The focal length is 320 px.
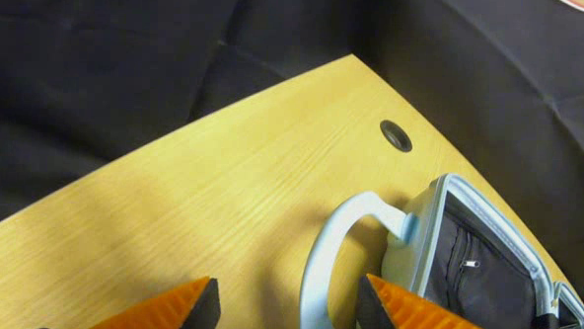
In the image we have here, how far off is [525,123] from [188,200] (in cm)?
49.3

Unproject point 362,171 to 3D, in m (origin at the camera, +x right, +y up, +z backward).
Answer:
(0.070, -0.008, -0.304)

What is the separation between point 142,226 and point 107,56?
382 mm

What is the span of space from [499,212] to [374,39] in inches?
14.31

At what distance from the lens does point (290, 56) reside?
0.532 m

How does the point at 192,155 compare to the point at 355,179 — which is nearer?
the point at 192,155

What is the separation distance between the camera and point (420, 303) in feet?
0.366

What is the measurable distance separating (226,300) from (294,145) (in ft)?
0.531

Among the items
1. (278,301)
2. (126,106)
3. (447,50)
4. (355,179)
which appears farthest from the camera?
(126,106)

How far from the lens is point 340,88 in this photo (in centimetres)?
38.2

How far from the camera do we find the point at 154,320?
3.82 inches

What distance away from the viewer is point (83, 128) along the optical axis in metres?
0.467

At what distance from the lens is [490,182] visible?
484mm

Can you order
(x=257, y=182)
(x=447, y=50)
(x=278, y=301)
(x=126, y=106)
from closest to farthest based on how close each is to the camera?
1. (x=278, y=301)
2. (x=257, y=182)
3. (x=447, y=50)
4. (x=126, y=106)

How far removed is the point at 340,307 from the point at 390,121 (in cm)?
28.5

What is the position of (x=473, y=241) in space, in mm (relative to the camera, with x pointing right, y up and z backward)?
(167, -83, -248)

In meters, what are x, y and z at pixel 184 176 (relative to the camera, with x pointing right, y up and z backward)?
(-0.073, -0.010, -0.204)

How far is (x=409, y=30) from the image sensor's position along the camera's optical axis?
42.2cm

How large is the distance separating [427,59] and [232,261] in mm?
437

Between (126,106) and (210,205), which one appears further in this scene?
(126,106)

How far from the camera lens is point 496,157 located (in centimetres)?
45.5

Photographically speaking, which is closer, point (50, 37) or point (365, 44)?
point (50, 37)

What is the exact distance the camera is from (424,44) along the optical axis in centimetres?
42.3
